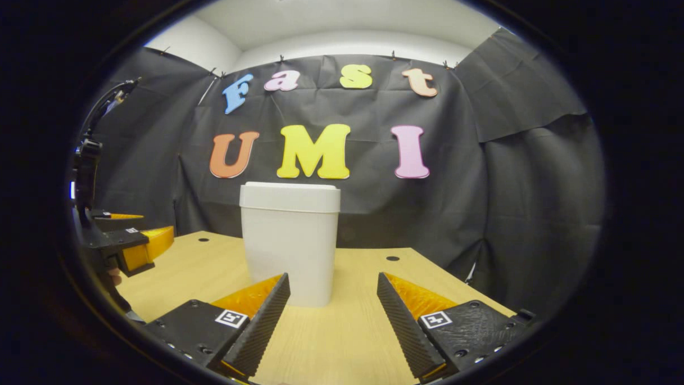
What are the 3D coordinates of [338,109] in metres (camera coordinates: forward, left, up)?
(0.842, 0.015, 0.483)

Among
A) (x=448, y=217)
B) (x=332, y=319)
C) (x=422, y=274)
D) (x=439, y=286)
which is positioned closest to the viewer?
(x=332, y=319)

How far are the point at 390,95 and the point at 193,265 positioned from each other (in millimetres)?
1216

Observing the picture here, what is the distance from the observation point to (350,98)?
844 mm

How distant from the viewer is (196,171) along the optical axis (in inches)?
31.70

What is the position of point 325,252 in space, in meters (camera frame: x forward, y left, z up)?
(0.304, 0.030, -0.121)

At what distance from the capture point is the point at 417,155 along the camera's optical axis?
76.2 centimetres

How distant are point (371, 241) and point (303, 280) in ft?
1.754

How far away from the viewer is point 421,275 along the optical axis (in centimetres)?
46.4

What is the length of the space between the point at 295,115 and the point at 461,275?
51.84 inches

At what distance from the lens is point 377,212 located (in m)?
0.781

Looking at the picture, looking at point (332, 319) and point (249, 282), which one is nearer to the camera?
point (332, 319)

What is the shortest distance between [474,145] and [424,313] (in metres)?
0.982

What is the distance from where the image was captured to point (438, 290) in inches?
13.81

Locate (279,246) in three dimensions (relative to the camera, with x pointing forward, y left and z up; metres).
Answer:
(0.296, 0.112, -0.108)

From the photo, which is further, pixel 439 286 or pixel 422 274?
pixel 422 274

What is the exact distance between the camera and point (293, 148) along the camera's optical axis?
2.724ft

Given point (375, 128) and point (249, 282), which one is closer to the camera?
point (249, 282)

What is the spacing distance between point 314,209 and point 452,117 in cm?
92.5

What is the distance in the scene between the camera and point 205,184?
31.74 inches

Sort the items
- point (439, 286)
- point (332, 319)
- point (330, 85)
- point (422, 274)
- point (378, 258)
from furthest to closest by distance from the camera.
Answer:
point (330, 85) > point (378, 258) > point (422, 274) > point (439, 286) > point (332, 319)

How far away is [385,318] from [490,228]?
77.1 cm

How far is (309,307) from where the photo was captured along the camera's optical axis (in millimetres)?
312
